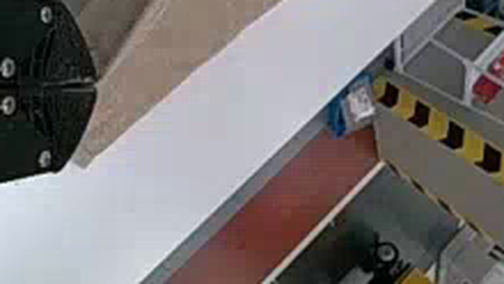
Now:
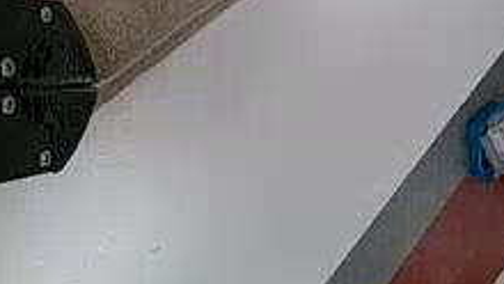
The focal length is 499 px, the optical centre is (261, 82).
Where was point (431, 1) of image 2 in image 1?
[289, 74]
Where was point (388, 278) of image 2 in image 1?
[243, 202]
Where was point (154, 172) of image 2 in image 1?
[104, 175]
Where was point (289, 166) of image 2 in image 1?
[182, 169]
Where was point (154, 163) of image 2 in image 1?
[105, 171]
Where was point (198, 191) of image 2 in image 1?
[126, 184]
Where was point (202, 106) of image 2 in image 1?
[138, 140]
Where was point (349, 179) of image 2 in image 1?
[217, 176]
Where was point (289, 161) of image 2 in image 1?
[183, 167]
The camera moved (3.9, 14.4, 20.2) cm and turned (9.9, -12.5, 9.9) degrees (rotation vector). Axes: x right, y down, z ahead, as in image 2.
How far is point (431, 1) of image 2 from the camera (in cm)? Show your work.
Same point in image 1: (289, 74)
Lens distortion: small
Without the rotation = (289, 74) rotated by (-9.9, 12.5, -9.9) degrees = (408, 147)
Parallax in y = 147 − 1 = 146 px
Pixels from centre = 147 − 82 = 65 px
Depth = (focal length × move down − pixels from centre × move ahead) ÷ parallax = (499 × 14.4 − 65 × 20.2) ÷ 146 = (7185.6 − 1313) ÷ 146 = 5872.6 ÷ 146 = 40.2 cm
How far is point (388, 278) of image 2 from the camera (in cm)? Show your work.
Same point in image 1: (243, 202)
Lens distortion: small
Without the rotation = (243, 202) rotated by (-9.9, 12.5, -9.9) degrees = (386, 293)
Parallax in y = 293 − 278 = 15 px
Pixels from centre = 293 − 82 = 211 px
Depth = (focal length × move down − pixels from centre × move ahead) ÷ parallax = (499 × 14.4 − 211 × 20.2) ÷ 15 = (7185.6 − 4262.2) ÷ 15 = 2923.4 ÷ 15 = 194.9 cm
